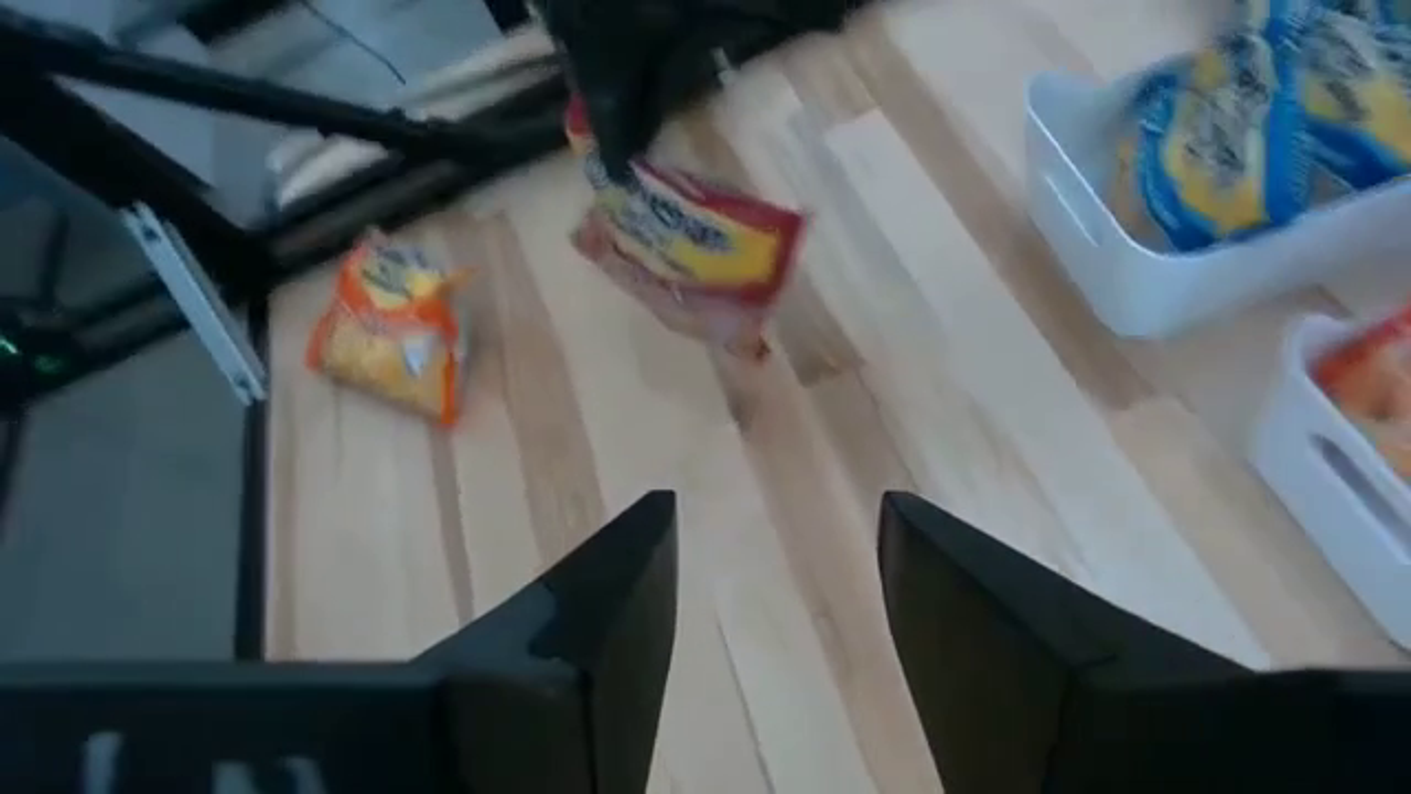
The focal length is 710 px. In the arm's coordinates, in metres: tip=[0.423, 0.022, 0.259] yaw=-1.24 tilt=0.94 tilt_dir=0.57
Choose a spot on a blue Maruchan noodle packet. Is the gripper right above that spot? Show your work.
Blue Maruchan noodle packet: pixel (1218, 146)
Where the gripper would land: (911, 725)
Error right in the picture ≈ 0.172 m
Error up in the picture ≈ 0.225 m
Picture right, in the arm's axes = (cos(yaw), sin(yaw)) = (cos(-1.24), sin(-1.24)) = (0.325, -0.946)
Picture up, in the arm's axes = (-sin(yaw), cos(yaw)) = (0.946, 0.325)
Move = error right · picture right + error up · picture up = 0.172 · (0.325, -0.946) + 0.225 · (0.946, 0.325) = (0.269, -0.090) m
Target = tip + move = (0.423, 0.022) + (0.269, -0.090) = (0.692, -0.068) m
Distance to move = √(0.269² + (-0.090)²) = 0.284 m
Lined up (within 0.02 m)? 0.284 ≥ 0.02, so no
